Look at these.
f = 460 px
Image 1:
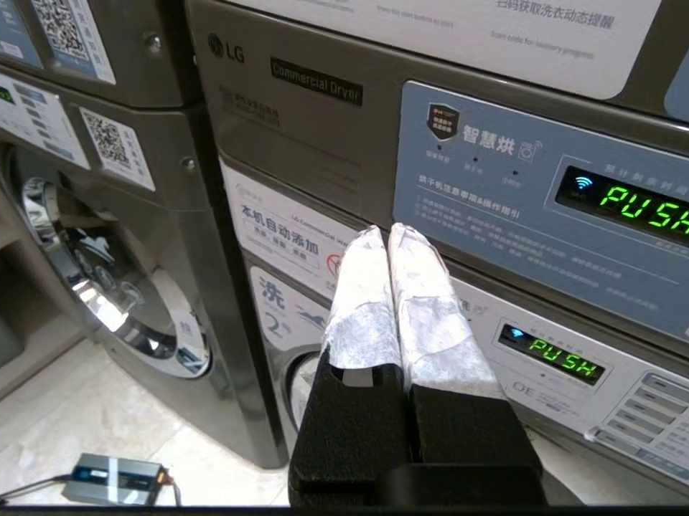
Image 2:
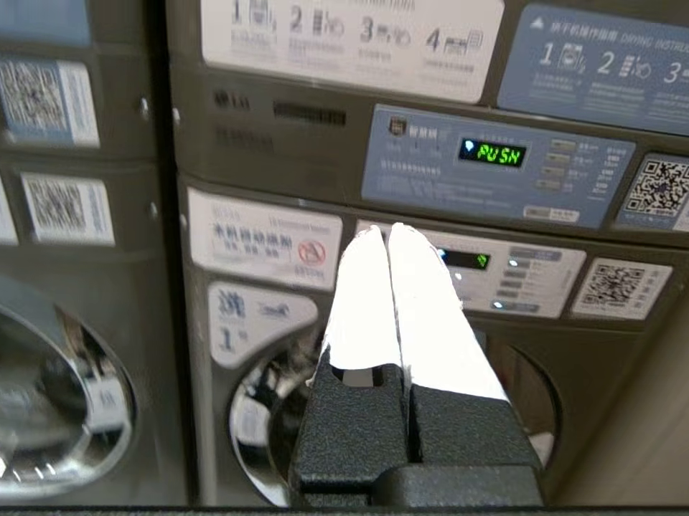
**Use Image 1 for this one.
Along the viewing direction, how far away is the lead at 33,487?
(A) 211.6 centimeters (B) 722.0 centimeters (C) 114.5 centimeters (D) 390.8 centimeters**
C

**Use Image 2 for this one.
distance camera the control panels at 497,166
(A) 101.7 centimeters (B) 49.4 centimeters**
B

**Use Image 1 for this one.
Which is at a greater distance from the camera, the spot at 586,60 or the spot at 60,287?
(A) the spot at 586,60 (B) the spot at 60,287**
B

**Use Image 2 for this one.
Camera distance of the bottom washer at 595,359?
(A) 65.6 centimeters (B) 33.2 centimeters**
A

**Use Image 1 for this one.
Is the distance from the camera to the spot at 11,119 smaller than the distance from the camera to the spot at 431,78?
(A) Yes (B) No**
B

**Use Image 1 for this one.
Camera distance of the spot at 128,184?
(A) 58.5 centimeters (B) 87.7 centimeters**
A

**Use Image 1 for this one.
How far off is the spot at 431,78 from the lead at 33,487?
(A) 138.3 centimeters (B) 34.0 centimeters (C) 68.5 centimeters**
A

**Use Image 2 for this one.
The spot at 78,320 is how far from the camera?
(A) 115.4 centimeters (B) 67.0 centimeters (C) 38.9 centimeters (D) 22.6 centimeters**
B

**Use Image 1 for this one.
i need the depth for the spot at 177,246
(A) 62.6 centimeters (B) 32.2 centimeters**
A

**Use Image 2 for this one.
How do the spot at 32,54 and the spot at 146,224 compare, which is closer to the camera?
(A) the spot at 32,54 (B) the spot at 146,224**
A

